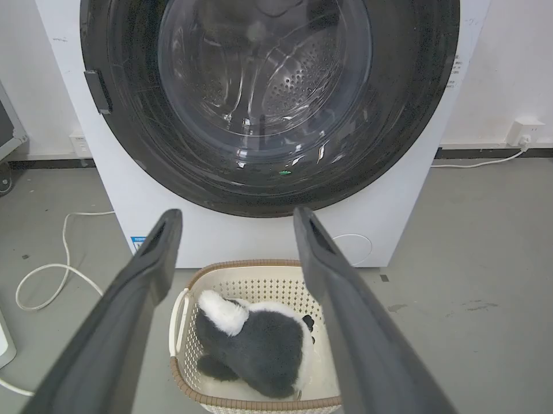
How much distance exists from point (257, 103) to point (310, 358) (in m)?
0.431

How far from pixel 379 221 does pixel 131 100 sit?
51.0 cm

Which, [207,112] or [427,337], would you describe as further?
[427,337]

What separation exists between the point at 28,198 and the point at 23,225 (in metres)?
0.166

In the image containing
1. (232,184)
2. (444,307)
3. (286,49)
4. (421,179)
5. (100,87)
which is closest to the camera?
(100,87)

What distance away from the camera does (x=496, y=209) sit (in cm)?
92.8

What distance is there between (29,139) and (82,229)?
1.807ft

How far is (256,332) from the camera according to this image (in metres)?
0.470

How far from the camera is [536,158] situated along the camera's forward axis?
1.167m

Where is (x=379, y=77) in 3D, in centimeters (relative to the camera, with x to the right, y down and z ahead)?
(14.2, -18.2, 40.3)

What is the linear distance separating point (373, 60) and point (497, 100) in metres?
0.900

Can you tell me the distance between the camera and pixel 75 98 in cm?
39.9

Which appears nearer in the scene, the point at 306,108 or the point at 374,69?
the point at 374,69

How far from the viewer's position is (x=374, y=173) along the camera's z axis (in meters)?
0.466

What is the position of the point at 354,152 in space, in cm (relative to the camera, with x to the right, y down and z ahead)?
(11.8, -8.4, 44.8)

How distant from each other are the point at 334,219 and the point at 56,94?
106.1cm

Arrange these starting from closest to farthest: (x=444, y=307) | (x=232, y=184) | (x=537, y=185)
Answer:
(x=232, y=184) < (x=444, y=307) < (x=537, y=185)

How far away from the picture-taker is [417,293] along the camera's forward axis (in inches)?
27.07

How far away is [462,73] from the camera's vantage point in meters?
0.424

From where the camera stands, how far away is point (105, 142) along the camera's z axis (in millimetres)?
447

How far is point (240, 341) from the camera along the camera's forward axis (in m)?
0.467

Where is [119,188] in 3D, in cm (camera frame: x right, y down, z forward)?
(-30.4, -3.5, 51.3)

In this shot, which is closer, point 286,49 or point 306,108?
point 286,49
